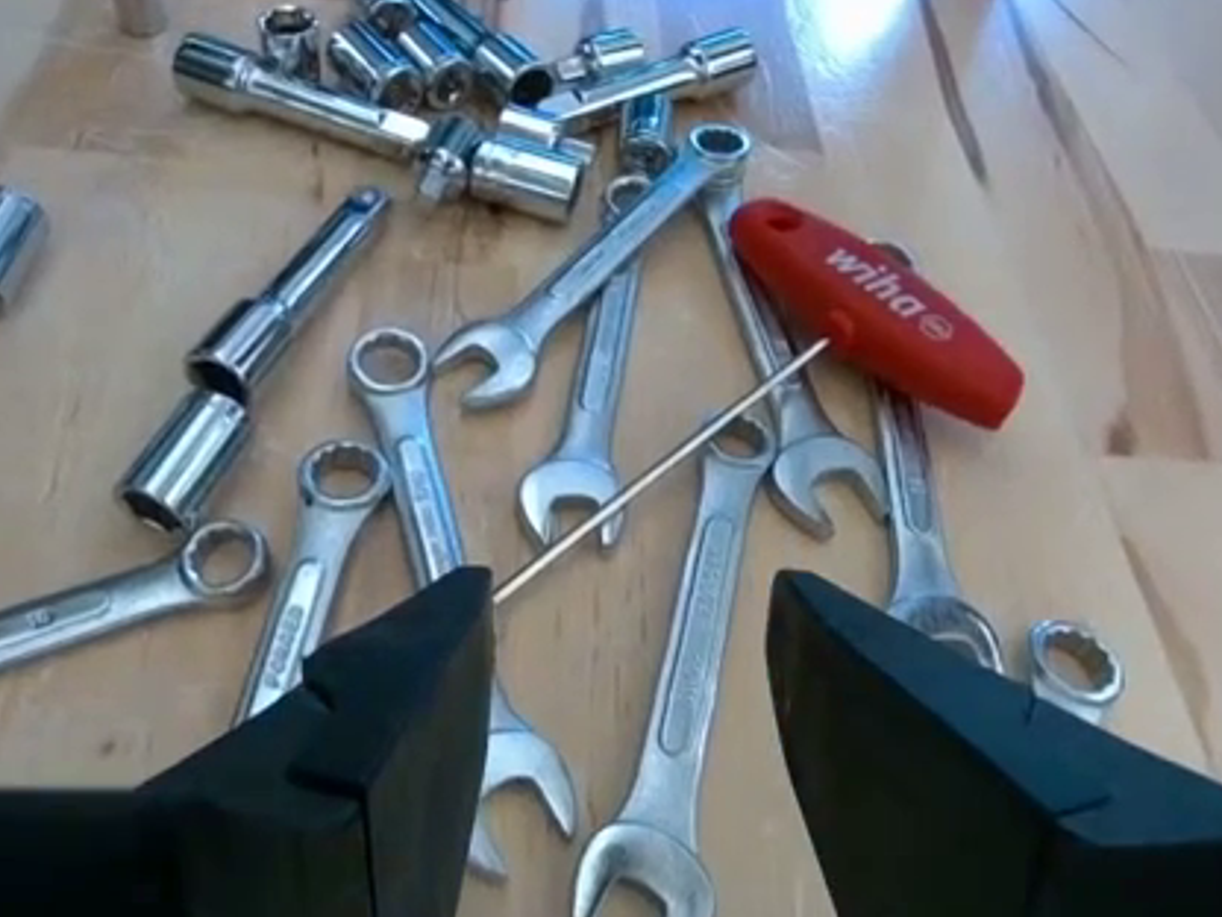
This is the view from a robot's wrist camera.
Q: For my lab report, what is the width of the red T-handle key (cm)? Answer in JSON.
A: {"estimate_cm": 2.5}
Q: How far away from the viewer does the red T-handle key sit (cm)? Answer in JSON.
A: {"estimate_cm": 20.9}
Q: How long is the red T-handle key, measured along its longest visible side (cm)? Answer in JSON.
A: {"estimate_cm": 7.7}
